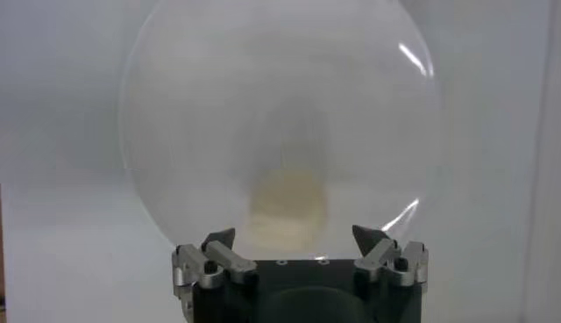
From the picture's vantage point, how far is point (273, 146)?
29.1 centimetres

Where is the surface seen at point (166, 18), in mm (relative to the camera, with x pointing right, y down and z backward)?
(-97, -123, -238)

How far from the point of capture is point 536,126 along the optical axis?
1.240ft

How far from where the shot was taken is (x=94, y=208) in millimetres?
259

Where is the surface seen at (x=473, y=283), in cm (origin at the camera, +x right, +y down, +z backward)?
(25.7, 15.7, -38.4)

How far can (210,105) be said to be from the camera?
271mm

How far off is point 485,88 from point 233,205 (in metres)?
0.33

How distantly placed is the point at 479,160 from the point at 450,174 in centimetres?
4.9

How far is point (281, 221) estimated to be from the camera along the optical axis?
0.984 ft

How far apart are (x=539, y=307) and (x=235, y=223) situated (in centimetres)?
43.9

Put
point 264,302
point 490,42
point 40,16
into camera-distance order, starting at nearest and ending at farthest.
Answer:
point 264,302 < point 40,16 < point 490,42

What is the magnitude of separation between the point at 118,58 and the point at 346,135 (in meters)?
0.23

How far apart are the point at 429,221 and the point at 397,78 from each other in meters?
0.17

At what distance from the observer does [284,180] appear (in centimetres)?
29.7

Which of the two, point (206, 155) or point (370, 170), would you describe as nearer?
point (206, 155)

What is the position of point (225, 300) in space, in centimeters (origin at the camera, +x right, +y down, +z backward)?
(-2.7, 6.3, -13.5)

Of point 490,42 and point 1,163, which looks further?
point 490,42

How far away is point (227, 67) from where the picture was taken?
0.27 metres

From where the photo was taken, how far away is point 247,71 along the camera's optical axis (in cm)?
27.6

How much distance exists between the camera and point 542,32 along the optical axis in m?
0.36

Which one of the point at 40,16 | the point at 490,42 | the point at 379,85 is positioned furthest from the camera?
the point at 490,42

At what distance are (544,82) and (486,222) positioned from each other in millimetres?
196
